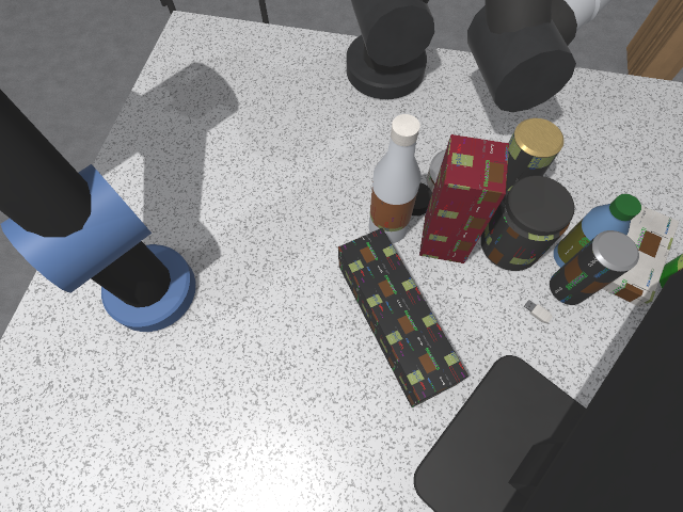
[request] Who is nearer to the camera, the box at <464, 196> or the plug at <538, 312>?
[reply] the box
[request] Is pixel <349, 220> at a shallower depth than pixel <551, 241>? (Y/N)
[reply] N
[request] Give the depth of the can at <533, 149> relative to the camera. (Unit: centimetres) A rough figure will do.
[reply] 60 cm
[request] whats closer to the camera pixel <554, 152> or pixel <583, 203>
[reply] pixel <554, 152>
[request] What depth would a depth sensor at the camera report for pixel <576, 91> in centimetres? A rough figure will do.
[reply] 80 cm
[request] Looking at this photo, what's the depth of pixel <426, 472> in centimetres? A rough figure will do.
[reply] 55 cm
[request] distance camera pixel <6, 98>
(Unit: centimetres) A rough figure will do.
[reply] 36 cm
